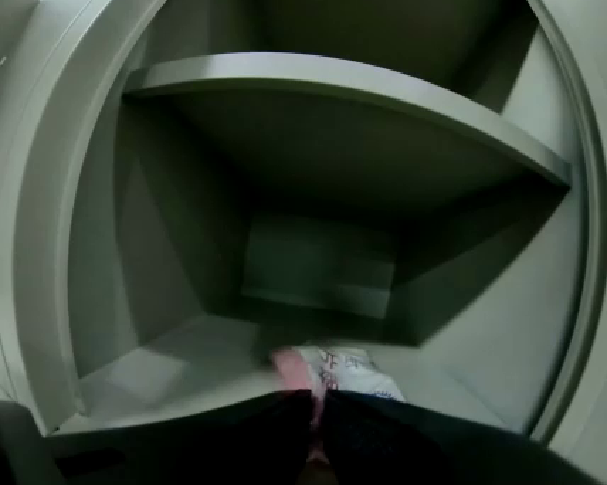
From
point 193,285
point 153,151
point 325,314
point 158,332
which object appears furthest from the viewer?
point 325,314

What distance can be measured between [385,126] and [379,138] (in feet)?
0.051

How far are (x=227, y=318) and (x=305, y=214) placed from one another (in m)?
0.259

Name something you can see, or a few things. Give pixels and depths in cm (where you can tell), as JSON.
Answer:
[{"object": "packet", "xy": [349, 368]}, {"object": "locker shelf", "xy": [346, 90], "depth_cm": 10.5}]

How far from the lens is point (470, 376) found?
0.482 feet

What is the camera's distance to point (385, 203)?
30.3 centimetres

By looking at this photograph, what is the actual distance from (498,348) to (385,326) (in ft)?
0.801

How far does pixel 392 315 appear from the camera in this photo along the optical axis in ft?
1.250

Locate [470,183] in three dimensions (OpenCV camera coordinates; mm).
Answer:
(161, -65, 179)

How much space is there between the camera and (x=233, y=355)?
0.587 feet

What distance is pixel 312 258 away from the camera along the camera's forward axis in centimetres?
45.0

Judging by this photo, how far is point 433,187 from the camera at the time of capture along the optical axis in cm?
21.3

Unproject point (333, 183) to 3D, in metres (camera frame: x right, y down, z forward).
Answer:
(0.037, -0.074, 0.267)

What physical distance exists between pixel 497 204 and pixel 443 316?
145mm

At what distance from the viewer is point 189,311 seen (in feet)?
0.819

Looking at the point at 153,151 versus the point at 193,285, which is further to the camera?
the point at 193,285

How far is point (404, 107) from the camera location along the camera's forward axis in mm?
105

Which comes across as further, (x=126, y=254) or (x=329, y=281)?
(x=329, y=281)
